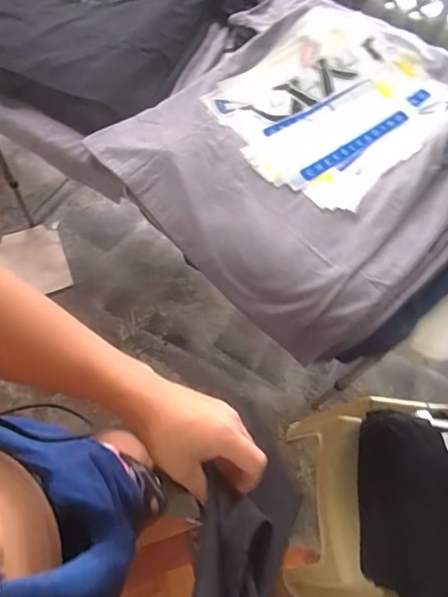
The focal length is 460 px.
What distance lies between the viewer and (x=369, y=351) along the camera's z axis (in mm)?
741

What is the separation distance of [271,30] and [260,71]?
0.101 meters

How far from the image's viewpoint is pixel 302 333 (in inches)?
28.98

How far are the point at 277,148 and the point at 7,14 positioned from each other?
27.67 inches

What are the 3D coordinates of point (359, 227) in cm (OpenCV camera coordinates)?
(22.3, -12.5, 74.9)

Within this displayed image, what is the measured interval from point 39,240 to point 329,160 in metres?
1.214

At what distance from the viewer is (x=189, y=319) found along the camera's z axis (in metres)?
1.544

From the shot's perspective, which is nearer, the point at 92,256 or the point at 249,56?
the point at 249,56

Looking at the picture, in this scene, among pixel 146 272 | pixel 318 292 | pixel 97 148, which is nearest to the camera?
pixel 318 292

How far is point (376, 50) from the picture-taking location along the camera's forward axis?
903 mm

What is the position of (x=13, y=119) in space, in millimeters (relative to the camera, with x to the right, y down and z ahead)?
(-416, -362, 858)

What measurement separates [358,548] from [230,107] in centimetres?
86.2

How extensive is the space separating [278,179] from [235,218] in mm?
118

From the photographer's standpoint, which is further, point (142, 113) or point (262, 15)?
point (262, 15)

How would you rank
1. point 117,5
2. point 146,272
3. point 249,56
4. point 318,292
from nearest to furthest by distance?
point 318,292, point 249,56, point 117,5, point 146,272

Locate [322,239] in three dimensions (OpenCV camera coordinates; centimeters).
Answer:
(15.9, -10.4, 73.7)

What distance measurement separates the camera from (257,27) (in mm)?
947

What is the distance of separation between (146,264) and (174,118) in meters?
0.874

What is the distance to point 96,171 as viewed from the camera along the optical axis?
2.711ft

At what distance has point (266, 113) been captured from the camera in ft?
2.791

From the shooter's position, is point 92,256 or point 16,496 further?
point 92,256

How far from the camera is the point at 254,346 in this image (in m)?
1.541

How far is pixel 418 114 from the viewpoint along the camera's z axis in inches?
34.01
